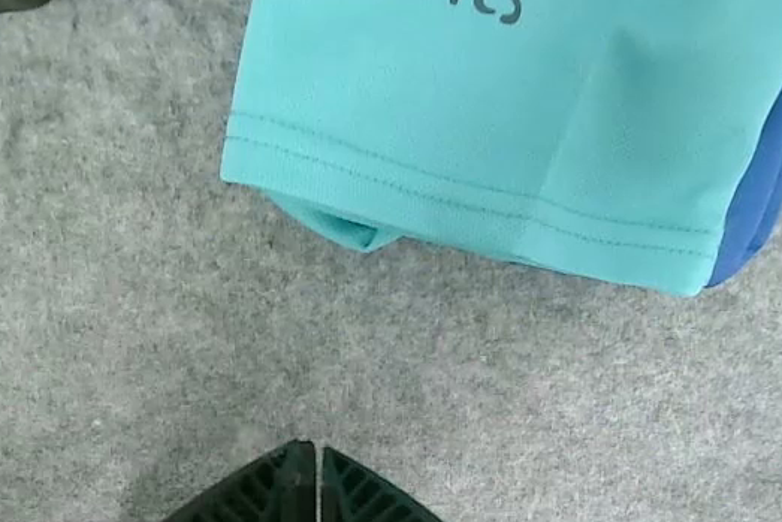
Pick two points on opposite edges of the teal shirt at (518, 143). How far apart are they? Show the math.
Actual size ≈ 13.9 cm
Opposite edges: (226, 143), (755, 143)
Size in the image = 755 - 226 = 529 px
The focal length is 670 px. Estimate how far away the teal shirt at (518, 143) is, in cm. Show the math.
Depth = focal length × actual size / size in the image = 670 × 13.9 / 529 = 17.6 cm
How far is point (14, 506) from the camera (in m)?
0.241
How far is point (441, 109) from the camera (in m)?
0.181
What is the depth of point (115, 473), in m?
0.241
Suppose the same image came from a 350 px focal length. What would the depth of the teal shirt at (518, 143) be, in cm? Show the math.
Depth = focal length × actual size / size in the image = 350 × 13.9 / 529 = 9.2 cm
